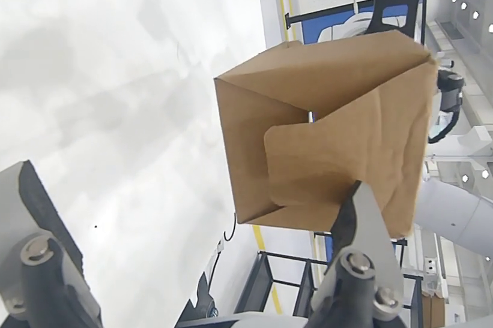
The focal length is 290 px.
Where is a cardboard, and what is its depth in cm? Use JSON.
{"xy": [367, 89], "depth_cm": 11.4}
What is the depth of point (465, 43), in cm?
508.0
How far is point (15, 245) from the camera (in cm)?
7.7
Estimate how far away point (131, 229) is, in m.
0.298
